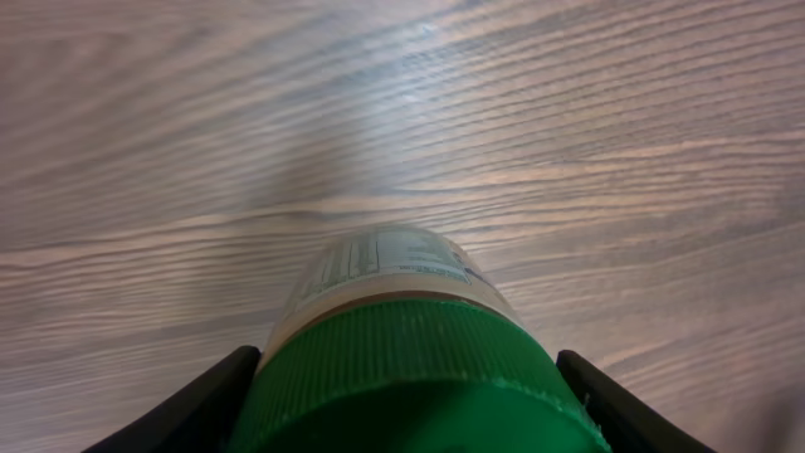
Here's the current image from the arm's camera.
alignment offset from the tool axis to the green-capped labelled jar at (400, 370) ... 1mm to the right, 27mm up.
